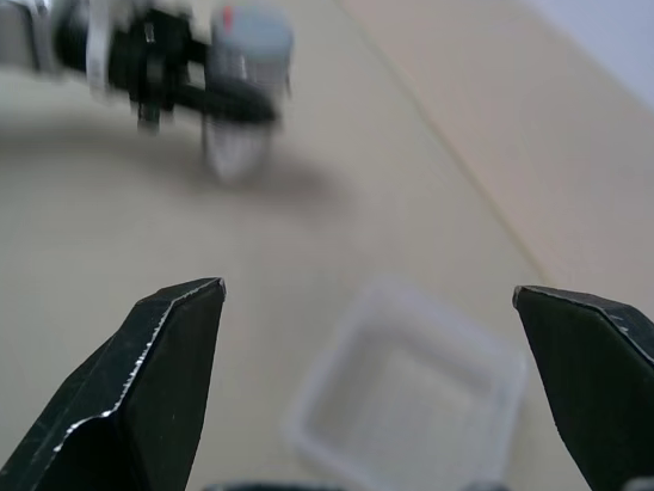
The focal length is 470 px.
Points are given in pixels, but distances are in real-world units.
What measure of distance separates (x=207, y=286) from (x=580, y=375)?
0.228ft

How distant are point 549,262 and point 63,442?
39.7 centimetres

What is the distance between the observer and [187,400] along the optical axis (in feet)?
0.255

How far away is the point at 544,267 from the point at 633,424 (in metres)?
0.344

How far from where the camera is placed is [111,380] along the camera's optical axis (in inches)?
2.40

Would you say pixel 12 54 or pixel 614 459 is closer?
pixel 614 459

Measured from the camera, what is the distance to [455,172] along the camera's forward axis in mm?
442

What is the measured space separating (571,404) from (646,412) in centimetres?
1.9

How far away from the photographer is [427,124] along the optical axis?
487mm

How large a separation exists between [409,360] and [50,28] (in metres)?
0.302

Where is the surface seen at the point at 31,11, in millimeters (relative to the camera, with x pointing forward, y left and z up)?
(283, 177, 140)

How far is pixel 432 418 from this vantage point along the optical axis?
0.272m

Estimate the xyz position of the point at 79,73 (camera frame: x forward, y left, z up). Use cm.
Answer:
(31.1, 16.3, 11.3)

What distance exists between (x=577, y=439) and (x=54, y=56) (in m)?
0.350

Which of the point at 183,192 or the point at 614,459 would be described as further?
the point at 183,192

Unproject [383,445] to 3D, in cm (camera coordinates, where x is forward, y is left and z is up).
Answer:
(25.4, -3.1, -10.9)

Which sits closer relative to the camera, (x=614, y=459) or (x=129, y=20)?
(x=614, y=459)

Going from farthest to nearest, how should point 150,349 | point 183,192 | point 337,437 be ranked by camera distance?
1. point 183,192
2. point 337,437
3. point 150,349

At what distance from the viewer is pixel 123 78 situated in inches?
11.63

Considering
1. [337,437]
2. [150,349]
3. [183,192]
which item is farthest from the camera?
[183,192]

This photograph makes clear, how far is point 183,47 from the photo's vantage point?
30.6 centimetres

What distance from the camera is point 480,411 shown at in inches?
11.09

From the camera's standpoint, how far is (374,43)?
586 millimetres
